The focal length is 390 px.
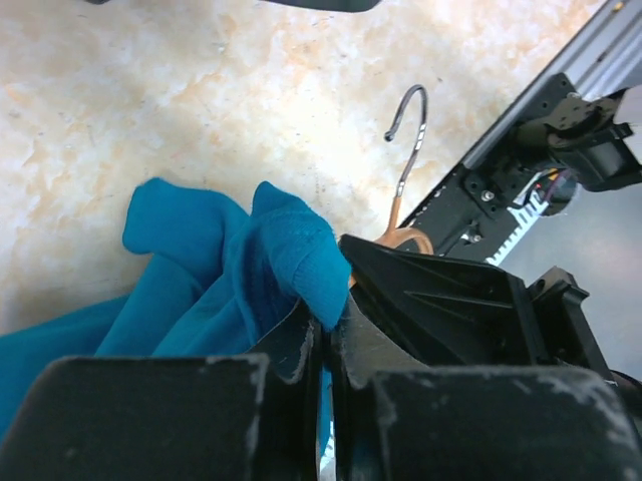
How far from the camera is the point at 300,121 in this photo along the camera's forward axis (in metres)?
0.411

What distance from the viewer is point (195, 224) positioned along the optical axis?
36.3cm

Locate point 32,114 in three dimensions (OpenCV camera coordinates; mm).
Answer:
(-260, -112, 343)

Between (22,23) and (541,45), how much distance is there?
55.2 centimetres

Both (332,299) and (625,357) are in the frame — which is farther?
(625,357)

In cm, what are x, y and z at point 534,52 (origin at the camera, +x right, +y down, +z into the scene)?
(25.8, -23.4, 48.1)

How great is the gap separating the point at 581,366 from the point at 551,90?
45.3cm

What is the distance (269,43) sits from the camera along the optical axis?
39.2cm

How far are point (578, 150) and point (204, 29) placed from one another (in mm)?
373

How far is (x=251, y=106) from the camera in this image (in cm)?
39.5

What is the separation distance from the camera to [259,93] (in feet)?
1.296

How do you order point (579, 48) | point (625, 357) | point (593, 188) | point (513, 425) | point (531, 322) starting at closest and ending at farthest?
point (513, 425) < point (531, 322) < point (593, 188) < point (579, 48) < point (625, 357)

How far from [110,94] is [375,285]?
329mm

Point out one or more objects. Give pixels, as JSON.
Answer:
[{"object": "hanger", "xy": [390, 236]}, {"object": "t-shirt", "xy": [241, 271]}]

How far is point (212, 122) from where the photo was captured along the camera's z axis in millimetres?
386

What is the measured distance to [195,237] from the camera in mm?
362

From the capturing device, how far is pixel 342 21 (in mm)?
410

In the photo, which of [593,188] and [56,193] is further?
[593,188]
